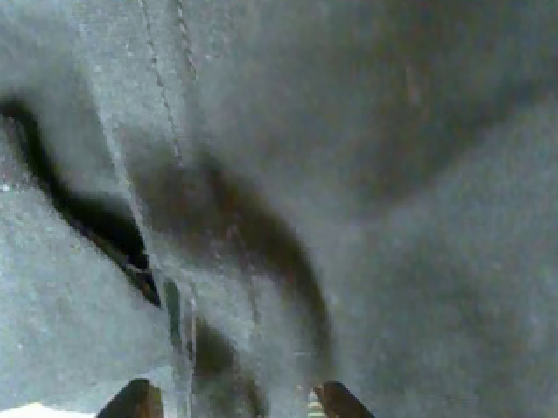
Operator: How far is the point at (23, 76) from me, looking through this camera, in m? A rough figure will do. Digits only.
Robot: 0.12
Operator: distance camera the point at (291, 282)
[m] A rough figure will do. Digits only.
Robot: 0.13
Operator: Say how far the point at (291, 282) is from the point at (4, 79). [m] A rough figure will do. Digits only.
Robot: 0.08
Operator: how far away is the point at (340, 322) from the camera in this shot
[m] A rough figure will do. Digits only.
Robot: 0.13
Operator: distance from camera to the point at (7, 212), in m? A rough figure will do. Digits only.
Robot: 0.13
Operator: Find the distance between the point at (287, 355) and the point at (7, 212). [m] A rough figure will do. Digits only.
Robot: 0.07
Operator: What's the z-distance of the point at (292, 252) from the camera, in m? A rough figure will do. Digits only.
Robot: 0.12
